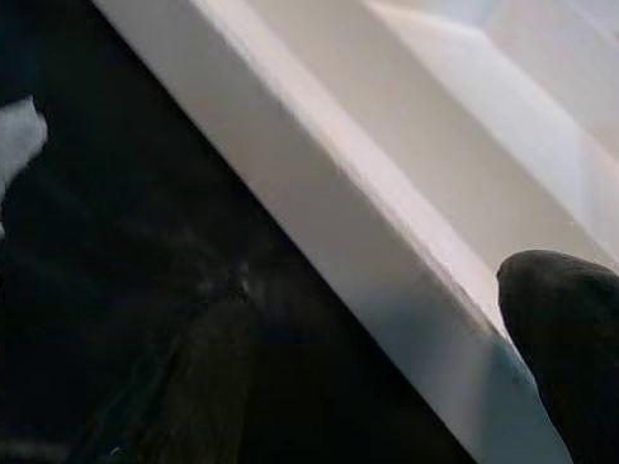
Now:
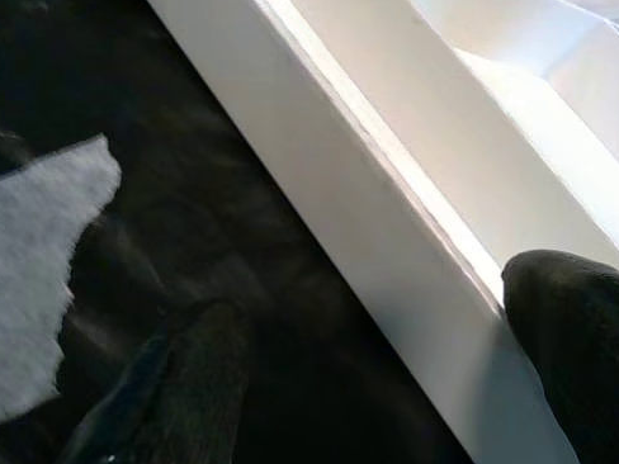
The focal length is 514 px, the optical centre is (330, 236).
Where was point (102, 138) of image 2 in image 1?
[29, 98]
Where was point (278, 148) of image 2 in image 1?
[197, 93]
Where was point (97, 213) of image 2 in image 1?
[30, 161]
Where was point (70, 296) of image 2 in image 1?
[5, 230]
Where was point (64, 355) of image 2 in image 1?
[0, 279]
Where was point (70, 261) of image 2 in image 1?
[5, 202]
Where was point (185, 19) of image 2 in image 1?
out of view
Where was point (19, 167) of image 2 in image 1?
out of view
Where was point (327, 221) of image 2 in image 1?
[245, 154]
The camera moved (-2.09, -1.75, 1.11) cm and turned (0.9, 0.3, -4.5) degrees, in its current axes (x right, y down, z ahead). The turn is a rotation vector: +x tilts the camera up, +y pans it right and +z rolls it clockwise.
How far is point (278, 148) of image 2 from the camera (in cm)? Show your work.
Match in image 1: (197, 93)
Lens distortion: small
Without the rotation = (197, 93) rotated by (-0.9, -0.3, 4.5) degrees = (206, 91)
Disparity in x = 206 - 278 = -72 px
Pixels from centre = 206 - 330 = -124 px
Depth = (focal length × move right - pixels from centre × move ahead) / disparity = (514 × (-2.09) - (-124) × 1.11) / (-72) = (-1074.26 - (-137.64)) / (-72) = -936.62 / (-72) = 13.0 cm
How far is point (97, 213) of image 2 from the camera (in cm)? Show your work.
Match in image 1: (30, 161)
Lens distortion: small
Without the rotation = (30, 161) rotated by (-0.9, -0.3, 4.5) degrees = (34, 146)
Disparity in y = 146 - 213 = -67 px
Pixels from centre = 146 - 236 = -90 px
Depth = (focal length × move down - pixels from centre × move ahead) / disparity = (514 × (-1.75) - (-90) × 1.11) / (-67) = (-899.5 - (-99.9)) / (-67) = -799.6 / (-67) = 11.9 cm
